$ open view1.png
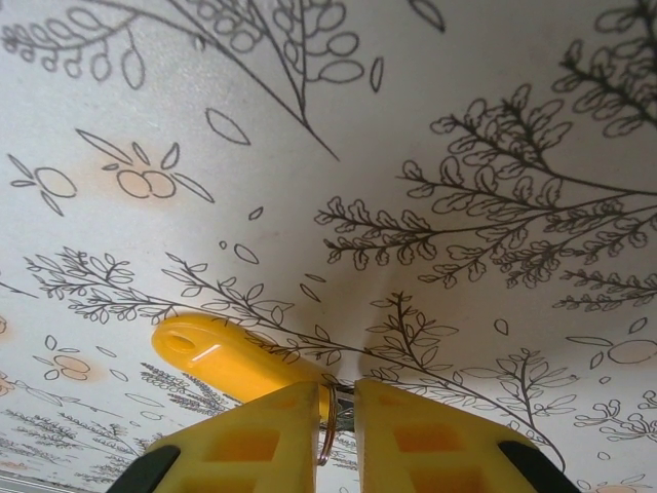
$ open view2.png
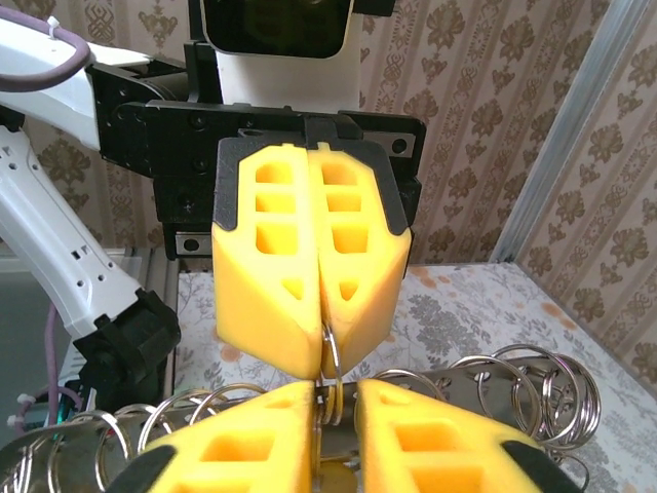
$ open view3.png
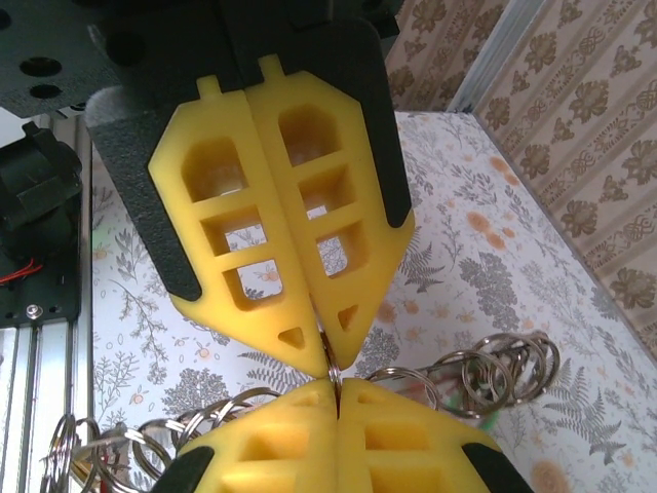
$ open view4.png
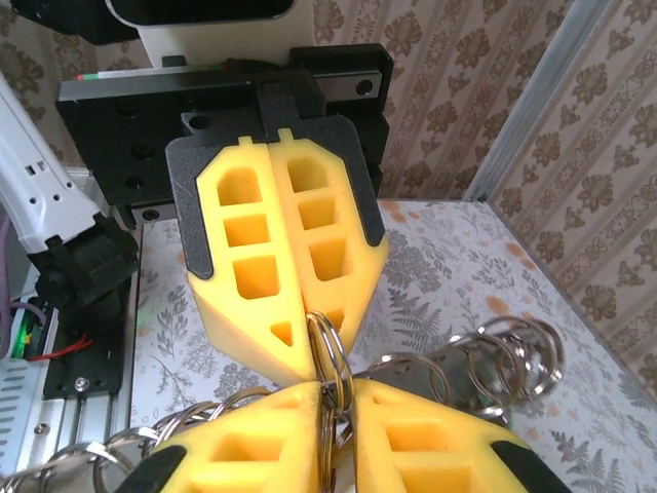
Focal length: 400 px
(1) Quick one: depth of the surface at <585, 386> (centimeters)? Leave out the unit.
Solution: 58.7
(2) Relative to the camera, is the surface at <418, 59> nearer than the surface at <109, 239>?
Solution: no
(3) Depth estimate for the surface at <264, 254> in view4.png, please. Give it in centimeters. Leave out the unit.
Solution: 9.8
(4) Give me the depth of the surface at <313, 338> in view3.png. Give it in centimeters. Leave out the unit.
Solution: 8.5
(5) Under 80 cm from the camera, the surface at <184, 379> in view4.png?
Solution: yes
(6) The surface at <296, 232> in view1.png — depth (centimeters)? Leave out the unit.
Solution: 6.4
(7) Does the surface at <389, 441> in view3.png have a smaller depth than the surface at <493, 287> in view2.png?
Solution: yes
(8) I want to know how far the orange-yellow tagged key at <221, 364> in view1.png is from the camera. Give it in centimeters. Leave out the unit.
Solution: 9.0
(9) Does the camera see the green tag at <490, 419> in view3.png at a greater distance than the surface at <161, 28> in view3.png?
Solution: yes
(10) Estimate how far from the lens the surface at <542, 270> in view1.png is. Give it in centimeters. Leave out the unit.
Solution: 6.5
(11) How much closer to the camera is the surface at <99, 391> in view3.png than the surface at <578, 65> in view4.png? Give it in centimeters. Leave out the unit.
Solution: 36.5
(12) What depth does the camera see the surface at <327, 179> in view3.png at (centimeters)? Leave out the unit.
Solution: 8.0
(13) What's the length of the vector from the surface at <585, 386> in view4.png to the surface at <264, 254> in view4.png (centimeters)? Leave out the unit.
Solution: 66.0
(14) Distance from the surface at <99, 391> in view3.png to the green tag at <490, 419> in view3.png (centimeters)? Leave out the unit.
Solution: 41.1
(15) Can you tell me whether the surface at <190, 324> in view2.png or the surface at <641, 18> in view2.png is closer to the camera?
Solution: surface at <190, 324> in view2.png
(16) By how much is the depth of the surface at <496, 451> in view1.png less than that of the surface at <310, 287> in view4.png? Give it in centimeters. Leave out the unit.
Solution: 3.8
